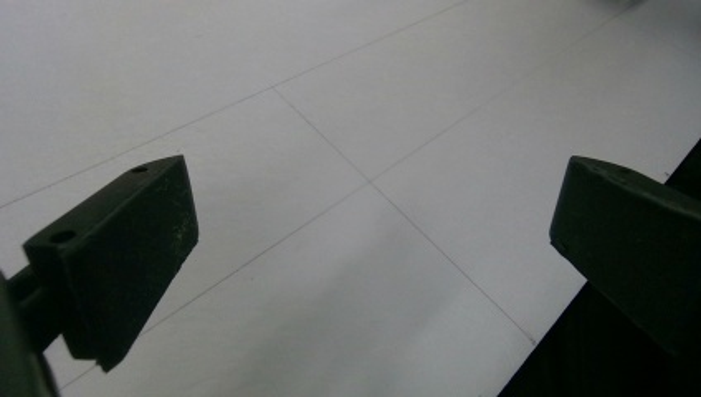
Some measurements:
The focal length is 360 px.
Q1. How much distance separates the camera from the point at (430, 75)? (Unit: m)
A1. 0.249

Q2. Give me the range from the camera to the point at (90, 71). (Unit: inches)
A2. 8.6

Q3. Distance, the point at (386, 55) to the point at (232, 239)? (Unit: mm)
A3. 171

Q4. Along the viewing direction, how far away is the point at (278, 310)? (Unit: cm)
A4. 15.3

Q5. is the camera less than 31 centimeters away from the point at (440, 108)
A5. Yes.

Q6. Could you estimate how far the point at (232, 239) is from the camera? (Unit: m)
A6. 0.169

